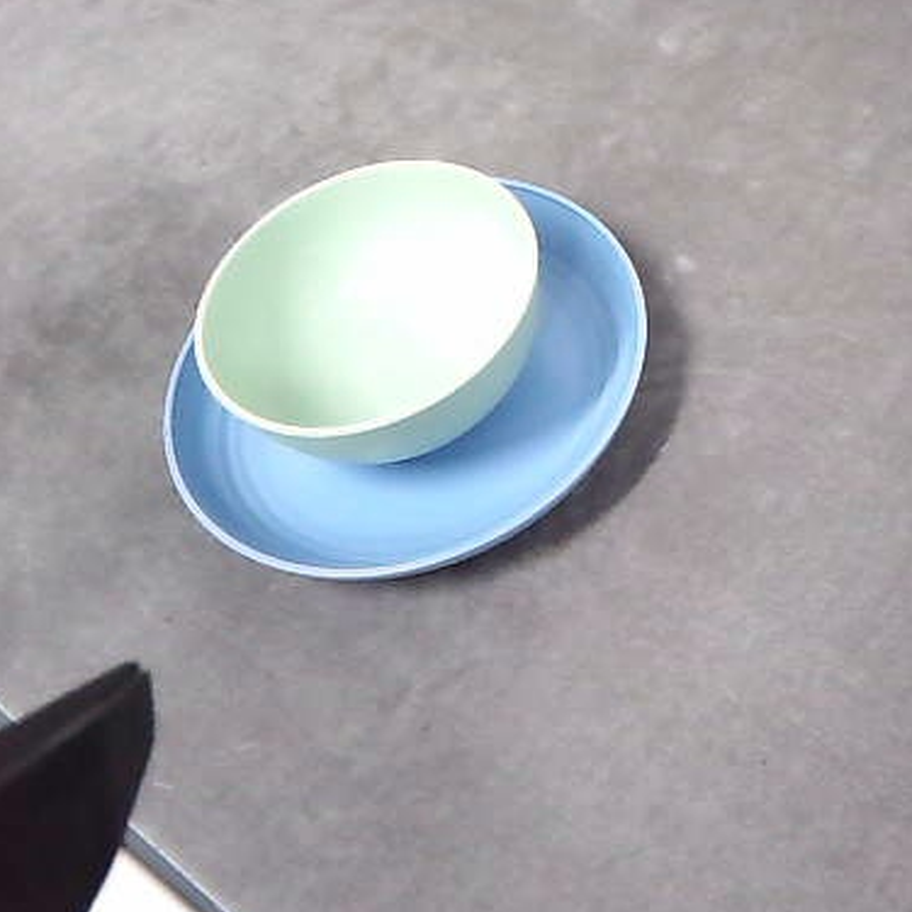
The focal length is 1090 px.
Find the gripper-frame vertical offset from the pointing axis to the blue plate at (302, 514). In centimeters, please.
down by 11.1
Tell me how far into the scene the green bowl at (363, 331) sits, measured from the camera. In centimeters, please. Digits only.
46.0
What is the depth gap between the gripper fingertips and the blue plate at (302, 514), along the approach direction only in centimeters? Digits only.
27.9
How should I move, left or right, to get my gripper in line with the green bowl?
left
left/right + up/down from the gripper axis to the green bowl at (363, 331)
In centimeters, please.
left by 7.9 and down by 5.5
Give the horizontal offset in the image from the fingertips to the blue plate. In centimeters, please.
left by 9.7
